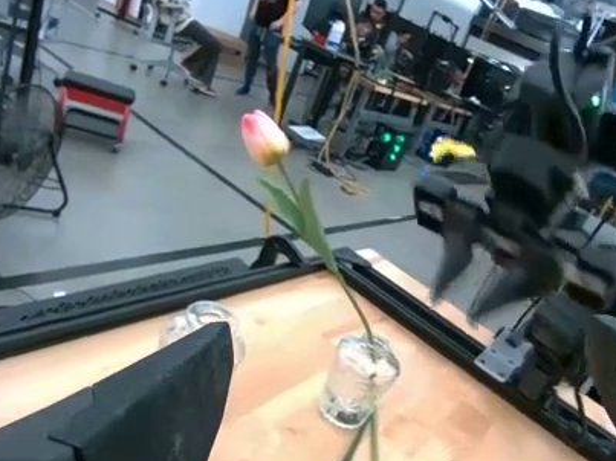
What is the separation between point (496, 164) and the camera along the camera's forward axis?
0.361 meters

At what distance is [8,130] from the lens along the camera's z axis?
187.7 centimetres

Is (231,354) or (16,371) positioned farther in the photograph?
(16,371)

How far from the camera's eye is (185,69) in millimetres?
4956

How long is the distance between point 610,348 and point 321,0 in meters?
4.351

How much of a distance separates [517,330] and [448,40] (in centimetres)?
460.3

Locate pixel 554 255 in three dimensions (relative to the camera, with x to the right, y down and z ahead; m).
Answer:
(0.187, 0.019, 0.357)

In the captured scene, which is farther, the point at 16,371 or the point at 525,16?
the point at 525,16

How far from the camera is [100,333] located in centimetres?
50.9

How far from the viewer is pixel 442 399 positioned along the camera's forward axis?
611mm

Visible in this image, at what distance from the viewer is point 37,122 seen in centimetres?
202.4

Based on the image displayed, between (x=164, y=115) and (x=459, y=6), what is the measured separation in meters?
2.947

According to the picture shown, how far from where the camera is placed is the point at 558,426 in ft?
2.024

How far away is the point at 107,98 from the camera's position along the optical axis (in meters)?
3.042

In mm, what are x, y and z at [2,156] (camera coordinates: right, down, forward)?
(-1086, -263, 1893)

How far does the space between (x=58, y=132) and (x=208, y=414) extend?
2417 mm

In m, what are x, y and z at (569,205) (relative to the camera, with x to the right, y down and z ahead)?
(0.199, -0.019, 0.358)

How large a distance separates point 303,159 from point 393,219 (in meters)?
1.034

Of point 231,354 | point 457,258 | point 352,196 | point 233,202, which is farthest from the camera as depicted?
point 352,196

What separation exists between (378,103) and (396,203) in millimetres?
1135

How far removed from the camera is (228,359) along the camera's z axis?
106 mm

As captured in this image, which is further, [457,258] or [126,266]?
[126,266]

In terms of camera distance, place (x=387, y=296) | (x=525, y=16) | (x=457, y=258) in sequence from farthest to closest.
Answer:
1. (x=525, y=16)
2. (x=387, y=296)
3. (x=457, y=258)
